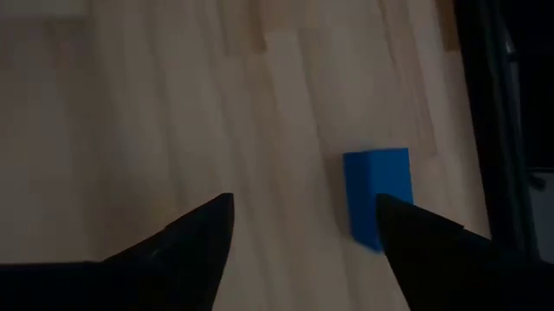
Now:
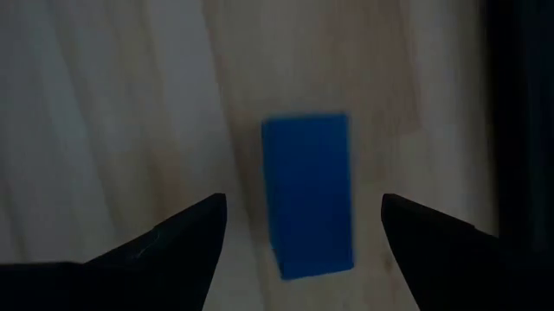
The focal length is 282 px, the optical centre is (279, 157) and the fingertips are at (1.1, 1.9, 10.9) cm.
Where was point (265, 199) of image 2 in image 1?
[345, 205]
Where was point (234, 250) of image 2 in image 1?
[323, 240]
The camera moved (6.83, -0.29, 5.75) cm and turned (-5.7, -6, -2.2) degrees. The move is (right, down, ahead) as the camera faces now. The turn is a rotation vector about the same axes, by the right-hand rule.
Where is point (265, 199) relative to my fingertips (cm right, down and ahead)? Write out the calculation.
In image 1: (345, 205)
Lens distortion: small
Without the rotation = (345, 205) rotated by (5.7, 6, 2.2) degrees = (375, 181)
Shift in x = 375 − 265 = 110 px
Pixels from centre = 375 − 279 = 96 px
Depth = (focal length × move right − pixels from centre × move ahead) ÷ shift = (282 × 6.83 − 96 × 5.75) ÷ 110 = (1926.06 − 552) ÷ 110 = 1374.06 ÷ 110 = 12.5 cm
Right of the camera = (x − centre x) × depth ÷ focal length = (265 − 279) × 12.5 ÷ 282 = -0.6 cm
Down from the camera = (y − centre y) × depth ÷ focal length = (199 − 157) × 12.5 ÷ 282 = 1.9 cm
From the fingertips = (right, down, depth) − fingertips = (-0.6, 1.9, 12.5) − (1.1, 1.9, 10.9) = (-1.7, 0.0, 1.6) cm
Would closing now pinch that exact spot? maybe
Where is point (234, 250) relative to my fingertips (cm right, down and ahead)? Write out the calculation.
In image 1: (323, 240)
Lens distortion: small
Without the rotation = (323, 240) rotated by (5.7, 6, 2.2) degrees = (350, 214)
Shift in x = 350 − 234 = 116 px
Pixels from centre = 350 − 279 = 71 px
Depth = (focal length × move right − pixels from centre × move ahead) ÷ shift = (282 × 6.83 − 71 × 5.75) ÷ 116 = (1926.06 − 408.25) ÷ 116 = 1517.81 ÷ 116 = 13.1 cm
Right of the camera = (x − centre x) × depth ÷ focal length = (234 − 279) × 13.1 ÷ 282 = -2.1 cm
Down from the camera = (y − centre y) × depth ÷ focal length = (250 − 157) × 13.1 ÷ 282 = 4.3 cm
From the fingertips = (right, down, depth) − fingertips = (-2.1, 4.3, 13.1) − (1.1, 1.9, 10.9) = (-3.2, 2.4, 2.2) cm
Would closing now pinch that exact spot? no
